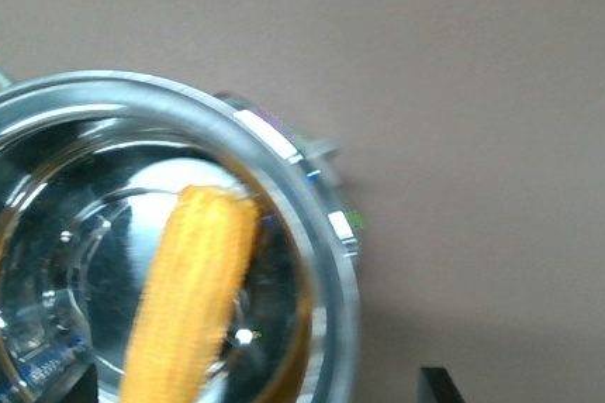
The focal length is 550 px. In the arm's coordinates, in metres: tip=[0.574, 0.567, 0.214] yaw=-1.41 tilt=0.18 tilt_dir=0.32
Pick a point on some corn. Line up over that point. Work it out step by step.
Corn: pixel (185, 313)
Going straight down, the gripper lands at: (287, 296)
Error right in the image ~ -0.049 m
Error up in the image ~ 0.001 m
Image right, in the arm's axes = (cos(yaw), sin(yaw)) = (cos(-1.41), sin(-1.41)) = (0.160, -0.987)
Image up, in the arm's axes = (-sin(yaw), cos(yaw)) = (0.987, 0.160)
Move = error right * image right + error up * image up = -0.049 * (0.160, -0.987) + 0.001 * (0.987, 0.160) = (-0.007, 0.049) m
Goal = tip + move = (0.574, 0.567) + (-0.007, 0.049) = (0.567, 0.616) m
Length of the move = sqrt((-0.007)**2 + 0.049**2) = 0.049 m
Already lined up (within 0.02 m)? 0.049 >= 0.02, so no
